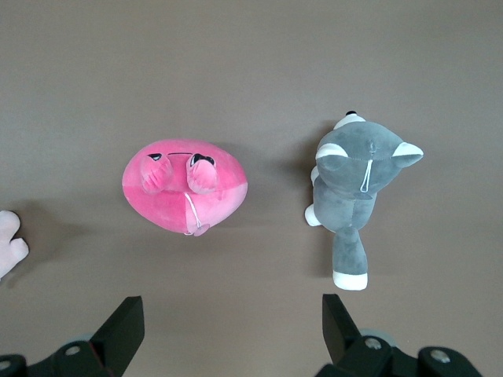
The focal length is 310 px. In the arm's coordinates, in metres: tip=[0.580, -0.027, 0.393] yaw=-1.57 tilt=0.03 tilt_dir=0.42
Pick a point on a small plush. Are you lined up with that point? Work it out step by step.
Small plush: pixel (185, 184)
Going straight down, the gripper lands at: (247, 202)
Gap right in the image ≈ -0.077 m
Gap up in the image ≈ 0.045 m
Image right, in the arm's axes = (cos(yaw), sin(yaw)) = (cos(-1.57), sin(-1.57)) = (0.001, -1.000)
Image up, in the arm's axes = (-sin(yaw), cos(yaw)) = (1.000, 0.001)
Move = gap right × image right + gap up × image up = -0.077 × (0.001, -1.000) + 0.045 × (1.000, 0.001) = (0.045, 0.077) m
Target = tip + move = (0.580, -0.027) + (0.045, 0.077) = (0.625, 0.050) m
Distance to move = √(0.045² + 0.077²) = 0.089 m
Lined up (within 0.02 m)? 0.089 ≥ 0.02, so no
